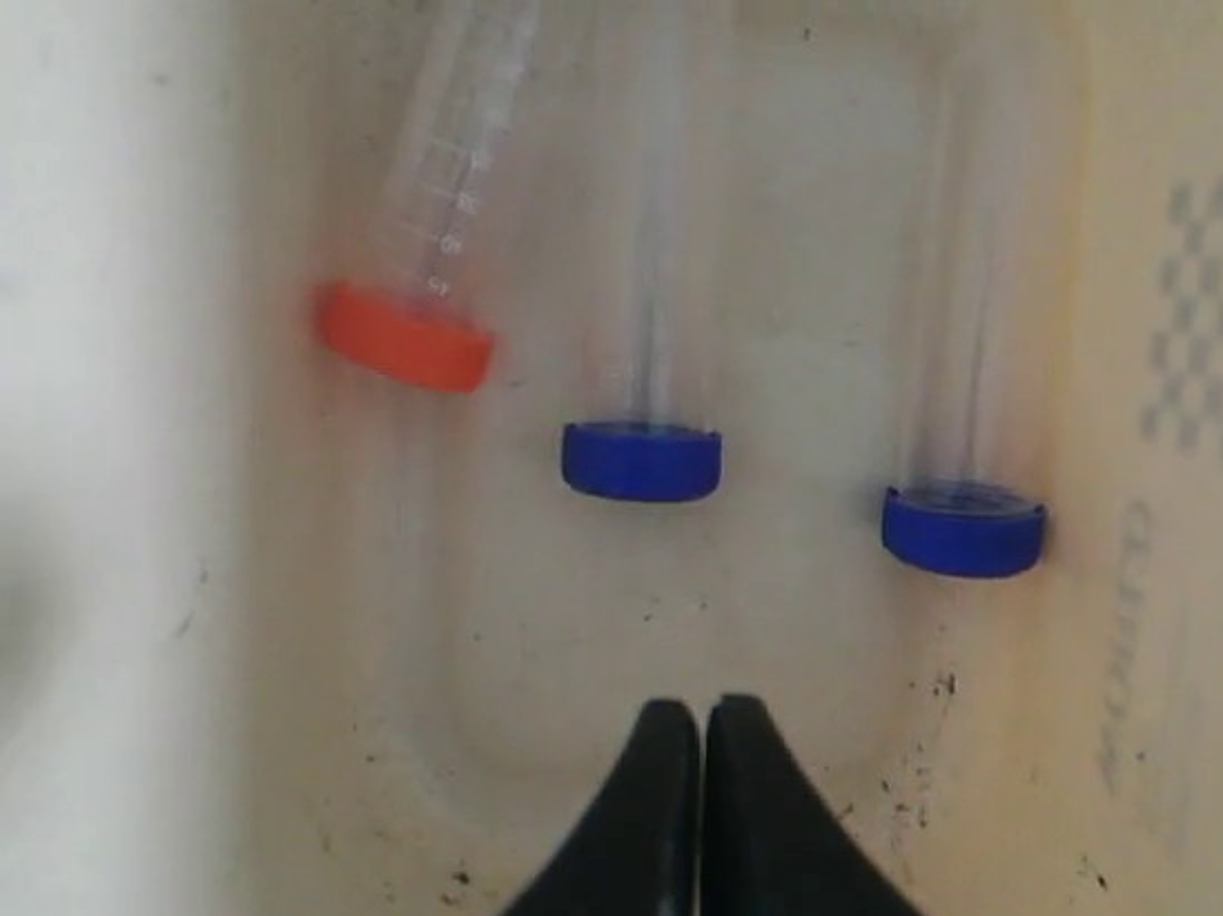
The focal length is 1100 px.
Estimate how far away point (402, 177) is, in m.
0.24
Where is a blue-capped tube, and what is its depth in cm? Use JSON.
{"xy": [640, 458], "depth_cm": 22.1}
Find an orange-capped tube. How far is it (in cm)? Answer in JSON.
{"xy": [404, 335], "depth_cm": 21.9}
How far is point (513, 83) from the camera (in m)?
0.24
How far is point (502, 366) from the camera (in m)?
0.25
